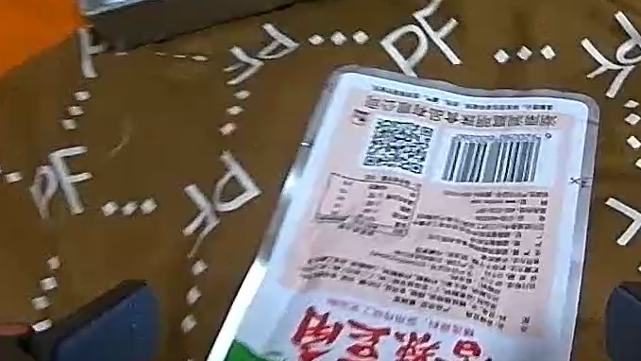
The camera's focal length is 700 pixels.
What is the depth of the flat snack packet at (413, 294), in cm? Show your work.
Actual size ≈ 9.7 cm
Opposite edges: (247, 275), (578, 313)
Size in the image = √((578 − 247)² + (313 − 275)²) = 333 px
Depth = focal length × actual size ÷ size in the image = 700 × 9.7 ÷ 333 = 20.4 cm
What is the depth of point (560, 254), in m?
0.200
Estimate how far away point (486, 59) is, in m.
0.253
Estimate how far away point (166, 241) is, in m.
0.220
